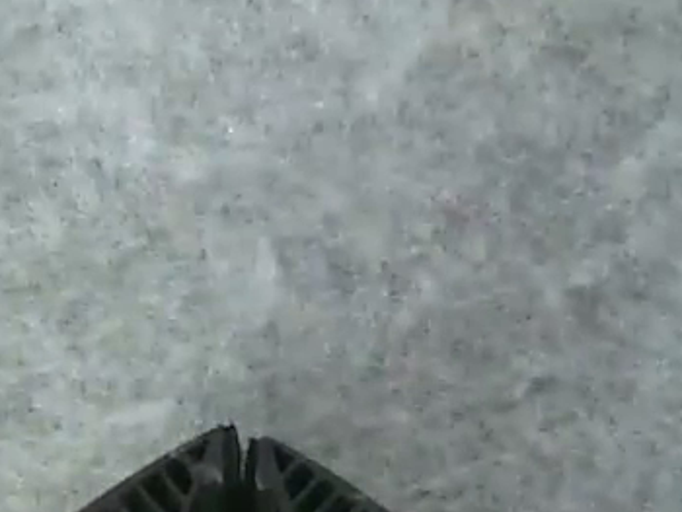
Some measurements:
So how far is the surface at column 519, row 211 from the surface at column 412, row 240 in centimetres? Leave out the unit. 1.8
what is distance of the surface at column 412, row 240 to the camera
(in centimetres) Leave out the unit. 14.0
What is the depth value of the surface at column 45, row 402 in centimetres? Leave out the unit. 13.2
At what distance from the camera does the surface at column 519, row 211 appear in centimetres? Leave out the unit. 14.2
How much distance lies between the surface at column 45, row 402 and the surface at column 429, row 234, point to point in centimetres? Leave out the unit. 6.5
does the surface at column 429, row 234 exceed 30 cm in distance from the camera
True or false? False.
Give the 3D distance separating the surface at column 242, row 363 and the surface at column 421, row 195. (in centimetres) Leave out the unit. 3.9
